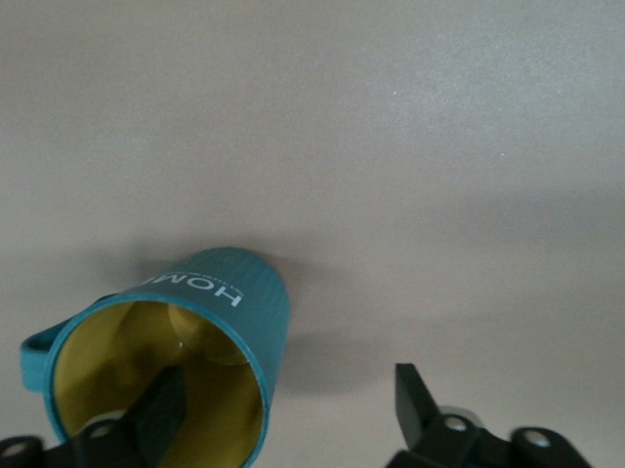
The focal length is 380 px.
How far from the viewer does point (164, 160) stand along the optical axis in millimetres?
211

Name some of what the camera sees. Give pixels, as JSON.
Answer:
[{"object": "cup", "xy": [164, 362]}]

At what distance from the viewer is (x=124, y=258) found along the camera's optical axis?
22.2cm

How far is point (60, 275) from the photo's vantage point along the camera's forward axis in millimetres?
224

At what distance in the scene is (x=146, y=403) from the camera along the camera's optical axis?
0.121 meters

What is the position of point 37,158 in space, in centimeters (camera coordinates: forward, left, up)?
(21.2, 15.7, 4.4)

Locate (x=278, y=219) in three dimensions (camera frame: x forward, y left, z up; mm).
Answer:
(215, 21, 9)

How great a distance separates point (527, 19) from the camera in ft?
0.632

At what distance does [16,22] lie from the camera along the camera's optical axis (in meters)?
0.200

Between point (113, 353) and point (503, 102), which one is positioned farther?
point (503, 102)

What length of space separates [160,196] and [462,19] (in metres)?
0.188

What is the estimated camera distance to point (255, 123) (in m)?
0.206

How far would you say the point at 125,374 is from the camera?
0.178 m

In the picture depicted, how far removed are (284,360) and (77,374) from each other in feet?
0.366

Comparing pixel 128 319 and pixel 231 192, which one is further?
pixel 231 192

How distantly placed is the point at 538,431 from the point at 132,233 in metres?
0.211

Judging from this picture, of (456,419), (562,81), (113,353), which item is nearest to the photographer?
(456,419)

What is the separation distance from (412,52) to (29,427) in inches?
12.68
